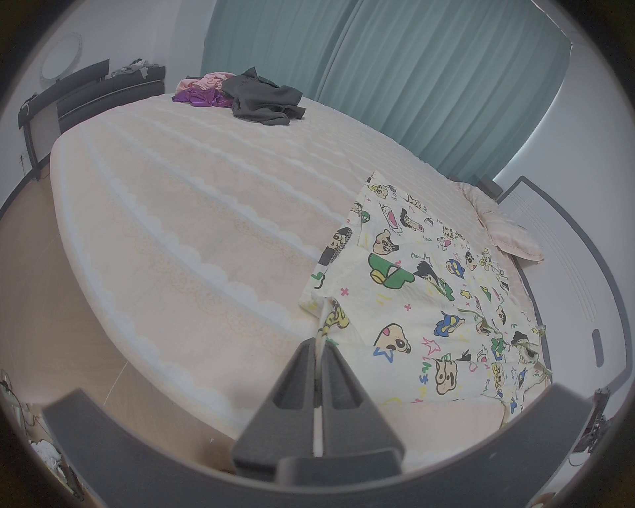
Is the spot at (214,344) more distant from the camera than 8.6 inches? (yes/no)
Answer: No
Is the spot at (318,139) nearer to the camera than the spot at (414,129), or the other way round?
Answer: spot at (318,139)
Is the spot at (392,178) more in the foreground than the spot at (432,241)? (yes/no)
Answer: No
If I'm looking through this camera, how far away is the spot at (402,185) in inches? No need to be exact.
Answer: 16
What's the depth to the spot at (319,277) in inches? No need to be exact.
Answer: 6
